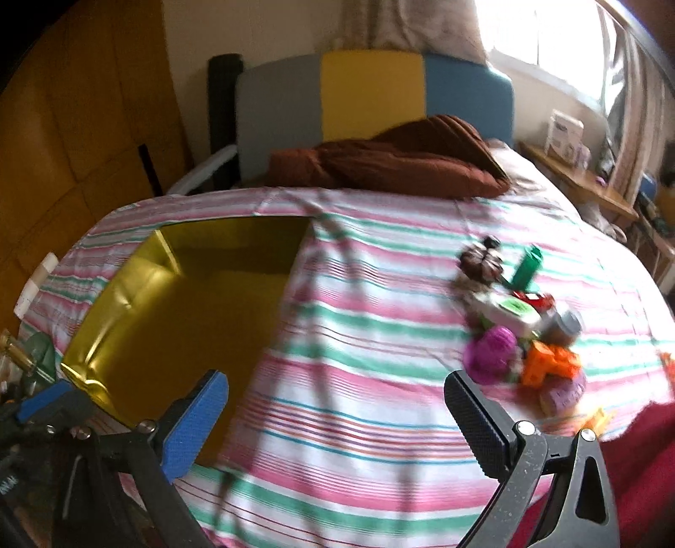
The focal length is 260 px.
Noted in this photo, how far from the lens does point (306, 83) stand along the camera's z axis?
0.733 metres

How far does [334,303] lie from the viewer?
273mm

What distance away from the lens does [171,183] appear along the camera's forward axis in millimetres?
1115

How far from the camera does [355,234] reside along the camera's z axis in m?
0.349

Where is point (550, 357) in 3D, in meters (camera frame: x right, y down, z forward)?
(0.197, 0.058, 0.172)

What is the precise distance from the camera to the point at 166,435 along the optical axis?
0.059 meters

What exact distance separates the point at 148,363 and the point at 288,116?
965 mm

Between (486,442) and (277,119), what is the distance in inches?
43.29

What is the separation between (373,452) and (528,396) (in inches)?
6.35

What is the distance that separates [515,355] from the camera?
220mm

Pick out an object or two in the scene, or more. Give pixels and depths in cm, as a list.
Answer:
- purple dome (492, 352): 19.8 cm
- green bottle (527, 266): 25.7 cm
- toys (519, 333): 19.8 cm
- orange block (549, 365): 17.3 cm
- striped bedspread (380, 413): 19.3 cm

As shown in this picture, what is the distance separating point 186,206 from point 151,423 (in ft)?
1.899

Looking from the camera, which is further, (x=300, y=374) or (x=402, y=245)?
(x=402, y=245)

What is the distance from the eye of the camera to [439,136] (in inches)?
19.43

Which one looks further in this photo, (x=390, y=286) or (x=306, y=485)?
(x=390, y=286)

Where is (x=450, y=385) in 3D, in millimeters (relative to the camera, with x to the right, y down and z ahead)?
(50, 40, 101)

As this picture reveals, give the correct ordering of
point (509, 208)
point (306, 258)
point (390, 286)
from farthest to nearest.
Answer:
1. point (509, 208)
2. point (306, 258)
3. point (390, 286)

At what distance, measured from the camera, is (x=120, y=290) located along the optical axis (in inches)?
11.02
